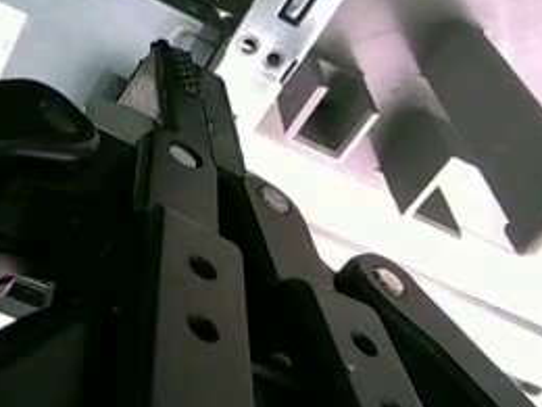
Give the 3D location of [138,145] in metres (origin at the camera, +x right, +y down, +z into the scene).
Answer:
(-0.020, -0.009, 0.126)

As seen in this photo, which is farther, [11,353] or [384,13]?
[384,13]

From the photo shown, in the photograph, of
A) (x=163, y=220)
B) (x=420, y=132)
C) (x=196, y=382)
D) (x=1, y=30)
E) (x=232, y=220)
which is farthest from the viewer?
(x=420, y=132)

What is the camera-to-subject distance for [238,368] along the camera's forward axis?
0.08 m

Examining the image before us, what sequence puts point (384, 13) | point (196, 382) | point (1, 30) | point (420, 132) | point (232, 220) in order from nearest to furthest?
1. point (196, 382)
2. point (232, 220)
3. point (1, 30)
4. point (384, 13)
5. point (420, 132)

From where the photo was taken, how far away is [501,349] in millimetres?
513

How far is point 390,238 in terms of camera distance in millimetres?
454

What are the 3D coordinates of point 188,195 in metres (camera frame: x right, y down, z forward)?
(-0.011, -0.001, 0.115)

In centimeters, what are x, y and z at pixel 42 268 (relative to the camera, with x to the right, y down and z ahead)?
(-3.1, 0.9, 11.1)

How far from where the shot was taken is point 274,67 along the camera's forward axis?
0.20 m

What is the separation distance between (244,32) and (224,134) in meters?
0.06

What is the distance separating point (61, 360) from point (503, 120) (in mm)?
270

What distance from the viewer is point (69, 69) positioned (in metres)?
0.21

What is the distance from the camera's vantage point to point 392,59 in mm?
388

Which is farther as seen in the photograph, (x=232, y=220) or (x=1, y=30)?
(x=1, y=30)

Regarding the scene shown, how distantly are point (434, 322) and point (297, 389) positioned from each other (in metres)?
0.03

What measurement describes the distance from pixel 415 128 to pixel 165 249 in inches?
12.73

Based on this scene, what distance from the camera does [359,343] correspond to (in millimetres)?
103

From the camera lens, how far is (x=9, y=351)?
0.08m

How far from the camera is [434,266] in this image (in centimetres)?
46.9

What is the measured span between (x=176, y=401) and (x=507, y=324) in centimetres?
45.2

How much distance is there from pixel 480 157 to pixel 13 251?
24.7 centimetres

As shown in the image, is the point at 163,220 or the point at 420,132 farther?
the point at 420,132
